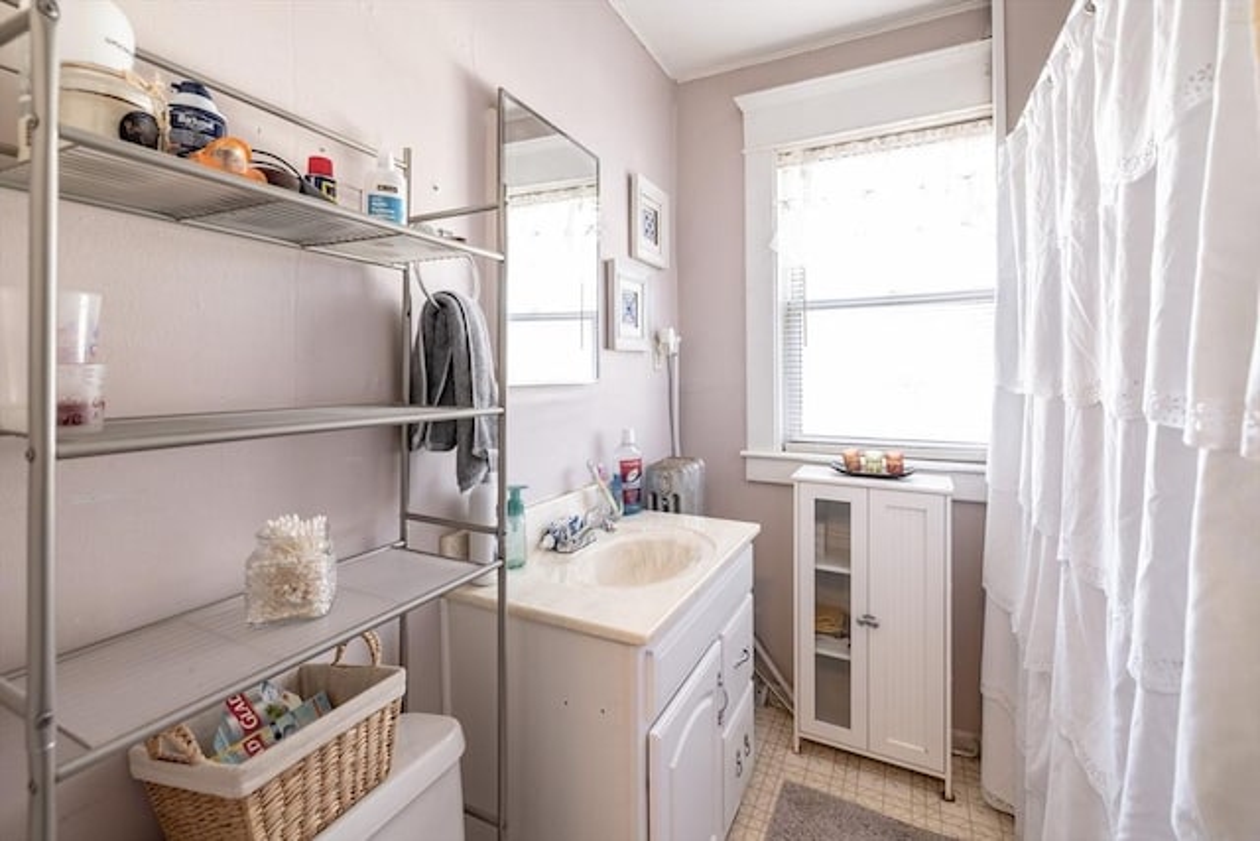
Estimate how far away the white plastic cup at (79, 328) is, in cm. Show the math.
Opposite edges: (79, 291), (79, 364)
True size ≈ 7.1 cm
Size in the image = 364 - 291 = 73 px
Focal length ≈ 560 px
Depth = focal length * true size / size in the image = 560 * 7.1 / 73 = 54.5 cm
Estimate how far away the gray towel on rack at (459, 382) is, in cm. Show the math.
Opposite edges: (460, 293), (460, 492)
True size ≈ 38.3 cm
Size in the image = 492 - 293 = 199 px
Depth = focal length * true size / size in the image = 560 * 38.3 / 199 = 107.8 cm
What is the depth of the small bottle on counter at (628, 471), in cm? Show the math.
Opposite edges: (629, 429), (629, 514)
True size ≈ 28.8 cm
Size in the image = 514 - 429 = 85 px
Depth = focal length * true size / size in the image = 560 * 28.8 / 85 = 189.7 cm
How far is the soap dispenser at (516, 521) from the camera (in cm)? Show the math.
Opposite edges: (516, 484), (516, 569)
True size ≈ 20.3 cm
Size in the image = 569 - 484 = 85 px
Depth = focal length * true size / size in the image = 560 * 20.3 / 85 = 133.7 cm
